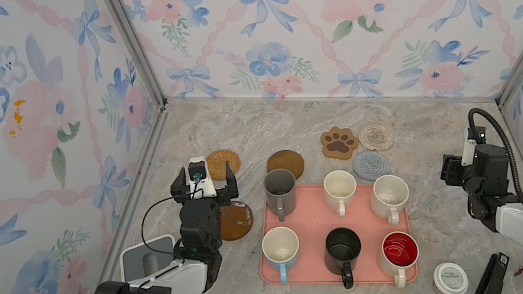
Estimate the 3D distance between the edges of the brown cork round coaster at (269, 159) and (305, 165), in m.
0.108
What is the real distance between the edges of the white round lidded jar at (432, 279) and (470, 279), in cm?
8.3
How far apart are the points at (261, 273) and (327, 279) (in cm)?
15.8
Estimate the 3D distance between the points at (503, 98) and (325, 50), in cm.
64.4
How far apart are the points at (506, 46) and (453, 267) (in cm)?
70.6
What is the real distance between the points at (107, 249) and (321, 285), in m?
0.577
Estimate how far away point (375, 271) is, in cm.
86.4
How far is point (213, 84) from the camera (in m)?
1.230
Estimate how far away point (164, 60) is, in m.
1.141
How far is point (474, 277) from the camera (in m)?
0.860
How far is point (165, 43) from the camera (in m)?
1.090
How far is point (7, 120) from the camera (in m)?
0.619
